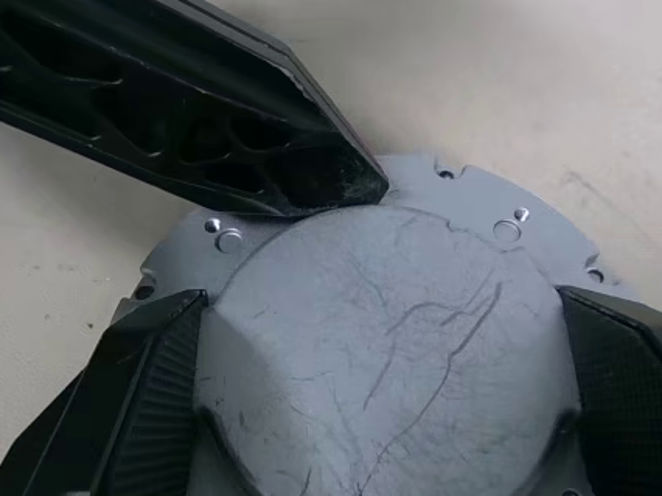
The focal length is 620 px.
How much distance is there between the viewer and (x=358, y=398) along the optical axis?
90mm

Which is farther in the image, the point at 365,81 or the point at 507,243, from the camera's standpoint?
the point at 365,81

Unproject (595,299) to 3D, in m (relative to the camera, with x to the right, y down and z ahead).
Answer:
(0.039, 0.008, 0.092)

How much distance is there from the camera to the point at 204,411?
89mm

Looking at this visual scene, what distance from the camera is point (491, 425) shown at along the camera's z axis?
0.088m

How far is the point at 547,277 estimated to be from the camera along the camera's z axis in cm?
10.5

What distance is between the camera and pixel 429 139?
158 millimetres

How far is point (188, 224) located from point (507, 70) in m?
0.105

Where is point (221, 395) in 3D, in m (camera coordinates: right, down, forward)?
(-0.016, 0.022, 0.090)

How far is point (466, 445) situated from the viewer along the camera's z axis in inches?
3.40

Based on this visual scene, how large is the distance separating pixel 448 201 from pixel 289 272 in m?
0.033

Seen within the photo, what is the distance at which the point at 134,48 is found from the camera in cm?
8.3

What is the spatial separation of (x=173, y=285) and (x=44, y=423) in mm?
39

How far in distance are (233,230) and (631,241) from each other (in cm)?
9.6

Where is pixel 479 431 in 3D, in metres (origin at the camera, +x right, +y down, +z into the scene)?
(0.021, 0.026, 0.087)

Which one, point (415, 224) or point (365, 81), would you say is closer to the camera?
point (415, 224)

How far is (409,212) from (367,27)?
8.9 cm

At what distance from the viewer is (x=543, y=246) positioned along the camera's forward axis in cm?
10.9

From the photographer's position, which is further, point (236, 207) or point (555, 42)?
point (555, 42)

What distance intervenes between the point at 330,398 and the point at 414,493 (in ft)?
0.056

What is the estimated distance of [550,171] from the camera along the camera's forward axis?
15.4 centimetres
